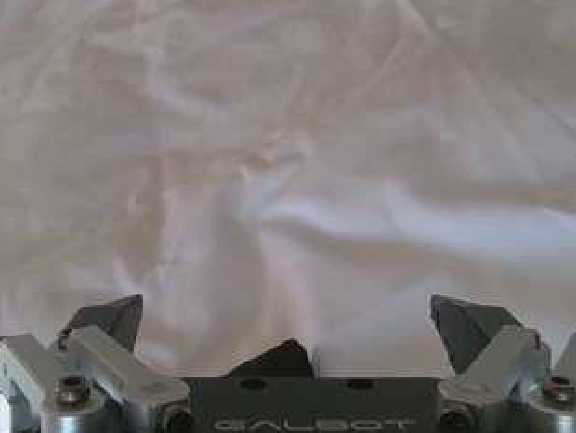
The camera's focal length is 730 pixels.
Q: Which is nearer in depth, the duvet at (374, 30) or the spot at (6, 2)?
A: duvet at (374, 30)
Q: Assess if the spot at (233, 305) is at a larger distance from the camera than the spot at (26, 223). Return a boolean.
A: False
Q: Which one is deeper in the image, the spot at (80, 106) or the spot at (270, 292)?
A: spot at (80, 106)
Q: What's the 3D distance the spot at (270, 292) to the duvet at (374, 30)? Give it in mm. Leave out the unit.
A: 257
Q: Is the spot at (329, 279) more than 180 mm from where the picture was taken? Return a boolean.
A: True
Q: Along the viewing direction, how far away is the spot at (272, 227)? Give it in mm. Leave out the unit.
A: 469
